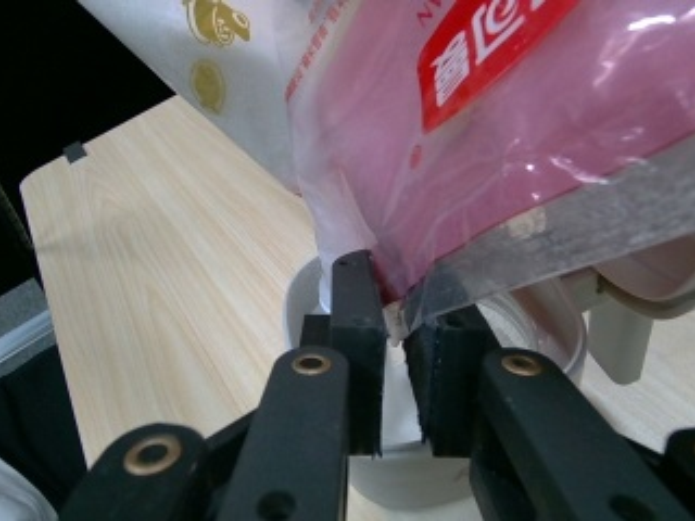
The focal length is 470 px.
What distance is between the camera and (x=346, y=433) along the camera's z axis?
59 mm

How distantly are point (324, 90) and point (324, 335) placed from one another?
0.072 metres

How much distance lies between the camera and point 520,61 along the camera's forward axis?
2.73 inches

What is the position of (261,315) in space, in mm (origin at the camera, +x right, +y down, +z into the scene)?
(-52, 33, 285)

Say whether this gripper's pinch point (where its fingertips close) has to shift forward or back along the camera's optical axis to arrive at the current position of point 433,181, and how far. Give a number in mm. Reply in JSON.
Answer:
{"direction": "back", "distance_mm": 27}

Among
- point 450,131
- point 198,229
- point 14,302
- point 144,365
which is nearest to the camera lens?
point 450,131

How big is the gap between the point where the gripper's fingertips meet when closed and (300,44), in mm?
67

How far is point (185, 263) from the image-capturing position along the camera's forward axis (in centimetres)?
33.7

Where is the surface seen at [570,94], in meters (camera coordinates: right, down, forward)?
(0.029, -0.022, 0.062)

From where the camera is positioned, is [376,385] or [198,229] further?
[198,229]

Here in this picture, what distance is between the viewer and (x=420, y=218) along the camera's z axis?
3.50 inches

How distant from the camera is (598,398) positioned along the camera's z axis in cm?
20.2

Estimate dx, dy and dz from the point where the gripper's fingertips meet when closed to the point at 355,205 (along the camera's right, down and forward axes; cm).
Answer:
(-0.7, -2.1, 1.0)

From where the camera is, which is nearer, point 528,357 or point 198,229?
point 528,357

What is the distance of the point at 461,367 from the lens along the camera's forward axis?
7.9 cm

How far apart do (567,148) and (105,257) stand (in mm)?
377

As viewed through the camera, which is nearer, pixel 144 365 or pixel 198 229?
pixel 144 365

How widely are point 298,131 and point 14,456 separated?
359 mm

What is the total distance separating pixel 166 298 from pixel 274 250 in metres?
0.079

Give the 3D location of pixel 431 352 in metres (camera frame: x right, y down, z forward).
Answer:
(0.014, 0.016, 0.080)

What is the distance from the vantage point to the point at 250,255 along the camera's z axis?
325 mm

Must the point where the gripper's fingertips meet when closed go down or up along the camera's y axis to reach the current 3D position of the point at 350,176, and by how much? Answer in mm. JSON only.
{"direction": "up", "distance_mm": 28}

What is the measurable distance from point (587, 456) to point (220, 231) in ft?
1.074

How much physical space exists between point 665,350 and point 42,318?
57.12 inches

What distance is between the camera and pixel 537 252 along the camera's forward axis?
6.6 centimetres

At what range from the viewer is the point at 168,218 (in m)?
0.385

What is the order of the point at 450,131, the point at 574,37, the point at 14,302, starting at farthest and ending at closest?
the point at 14,302
the point at 450,131
the point at 574,37
